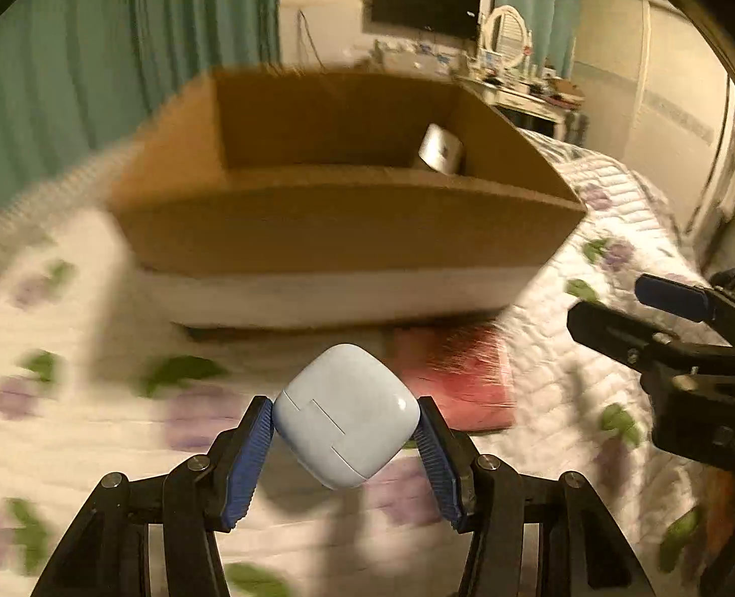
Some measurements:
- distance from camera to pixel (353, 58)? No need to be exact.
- 52 in
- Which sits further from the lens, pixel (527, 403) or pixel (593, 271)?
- pixel (593, 271)
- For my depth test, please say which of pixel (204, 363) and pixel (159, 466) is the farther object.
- pixel (204, 363)
